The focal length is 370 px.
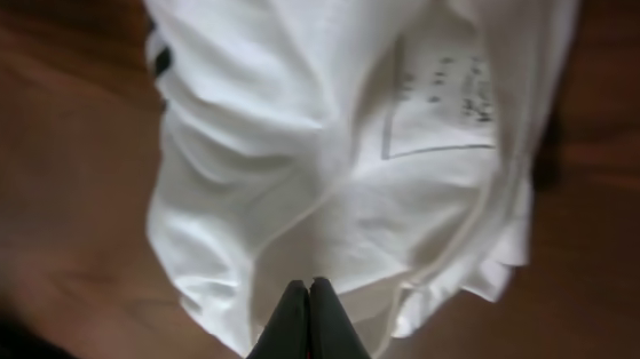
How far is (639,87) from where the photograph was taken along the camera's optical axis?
0.440ft

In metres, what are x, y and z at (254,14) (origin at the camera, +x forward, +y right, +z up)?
(0.157, -0.028, 0.071)

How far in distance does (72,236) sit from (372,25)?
0.316m

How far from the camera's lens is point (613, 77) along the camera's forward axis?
13.5cm

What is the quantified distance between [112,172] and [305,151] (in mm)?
166

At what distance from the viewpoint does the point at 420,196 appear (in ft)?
0.503

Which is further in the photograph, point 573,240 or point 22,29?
point 22,29

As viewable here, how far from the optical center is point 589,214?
163 mm

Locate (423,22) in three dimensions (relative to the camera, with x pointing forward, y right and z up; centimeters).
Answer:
(14.0, 3.9, 5.9)

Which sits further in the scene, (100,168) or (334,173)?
(100,168)

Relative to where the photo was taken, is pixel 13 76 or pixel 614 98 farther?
pixel 13 76

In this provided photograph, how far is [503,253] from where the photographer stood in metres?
0.173

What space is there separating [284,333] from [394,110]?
11.0 cm

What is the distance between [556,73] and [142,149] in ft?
0.738

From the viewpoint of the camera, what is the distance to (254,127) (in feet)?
0.526

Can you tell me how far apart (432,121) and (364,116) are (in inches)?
1.11

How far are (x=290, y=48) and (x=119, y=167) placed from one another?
0.164 m

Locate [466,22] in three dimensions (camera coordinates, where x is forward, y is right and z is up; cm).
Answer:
(13.5, 5.3, 5.7)

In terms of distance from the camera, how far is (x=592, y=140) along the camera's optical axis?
5.81 inches

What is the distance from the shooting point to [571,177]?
15.8 cm

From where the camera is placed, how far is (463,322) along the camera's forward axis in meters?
0.218

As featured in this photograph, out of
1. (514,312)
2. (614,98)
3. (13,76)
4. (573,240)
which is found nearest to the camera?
(614,98)

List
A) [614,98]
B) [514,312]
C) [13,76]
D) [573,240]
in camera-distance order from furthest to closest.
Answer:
[13,76], [514,312], [573,240], [614,98]
